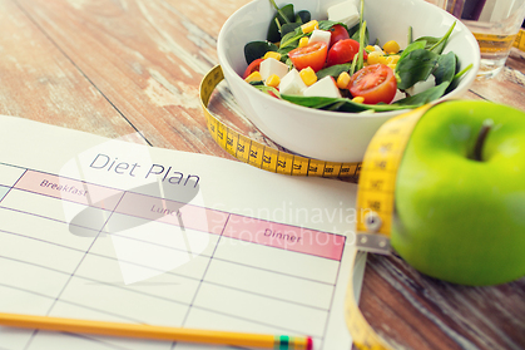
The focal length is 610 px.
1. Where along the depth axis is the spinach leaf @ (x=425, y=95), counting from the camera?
Somewhere near 38.7 cm.
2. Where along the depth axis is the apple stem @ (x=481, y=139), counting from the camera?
Somewhere near 32.9 cm.
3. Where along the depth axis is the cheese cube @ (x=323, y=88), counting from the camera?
Somewhere near 39.2 cm.
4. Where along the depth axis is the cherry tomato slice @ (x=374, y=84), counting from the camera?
Somewhere near 39.5 cm.
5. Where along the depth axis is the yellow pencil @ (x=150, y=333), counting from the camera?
Somewhere near 32.6 cm.
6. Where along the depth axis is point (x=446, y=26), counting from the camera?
Somewhere near 42.6 cm.
